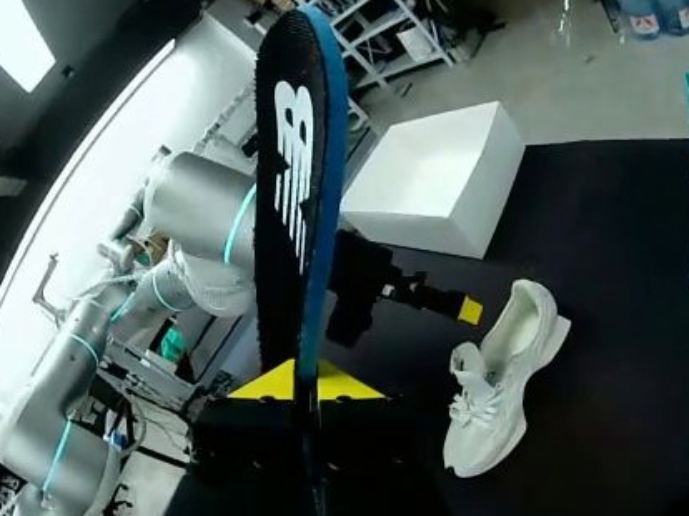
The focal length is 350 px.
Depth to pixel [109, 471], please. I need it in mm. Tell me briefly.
Looks like 316mm.
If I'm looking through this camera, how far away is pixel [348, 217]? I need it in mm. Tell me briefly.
876mm from the camera.
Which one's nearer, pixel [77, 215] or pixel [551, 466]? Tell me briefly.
Pixel [551, 466], it seems.
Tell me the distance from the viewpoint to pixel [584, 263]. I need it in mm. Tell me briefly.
Depth: 477mm.
